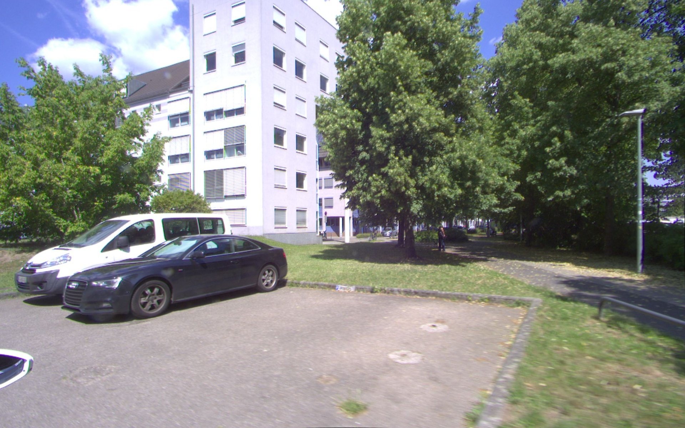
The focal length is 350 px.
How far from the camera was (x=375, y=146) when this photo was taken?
12620 mm

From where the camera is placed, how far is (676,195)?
167 ft

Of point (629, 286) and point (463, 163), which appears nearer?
point (629, 286)

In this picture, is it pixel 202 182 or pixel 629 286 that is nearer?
pixel 629 286

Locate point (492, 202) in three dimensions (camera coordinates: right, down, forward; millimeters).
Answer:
(5208, -611, 12225)

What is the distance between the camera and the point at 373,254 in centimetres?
1802

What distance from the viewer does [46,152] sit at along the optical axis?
15.8m

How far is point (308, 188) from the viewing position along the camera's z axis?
3083 centimetres

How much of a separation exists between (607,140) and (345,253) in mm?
12447

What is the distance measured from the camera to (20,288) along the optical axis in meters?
7.39

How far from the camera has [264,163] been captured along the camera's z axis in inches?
1037

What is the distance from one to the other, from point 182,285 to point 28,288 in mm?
3724

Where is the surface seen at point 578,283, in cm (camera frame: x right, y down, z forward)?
(605, 154, 899)

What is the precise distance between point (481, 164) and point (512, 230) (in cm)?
2406

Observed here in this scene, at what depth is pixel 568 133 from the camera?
12101 mm

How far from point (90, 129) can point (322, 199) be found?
42288 mm

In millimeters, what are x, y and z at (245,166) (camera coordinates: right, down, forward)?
(-7463, -3980, 26873)

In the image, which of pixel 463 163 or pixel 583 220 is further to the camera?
pixel 583 220

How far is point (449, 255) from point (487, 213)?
469 cm

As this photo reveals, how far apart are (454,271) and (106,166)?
14.9 metres

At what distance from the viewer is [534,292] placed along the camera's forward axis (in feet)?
24.4

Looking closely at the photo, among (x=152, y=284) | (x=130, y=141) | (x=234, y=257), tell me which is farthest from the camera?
(x=130, y=141)

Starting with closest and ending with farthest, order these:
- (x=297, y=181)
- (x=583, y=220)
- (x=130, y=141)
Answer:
(x=130, y=141) < (x=583, y=220) < (x=297, y=181)
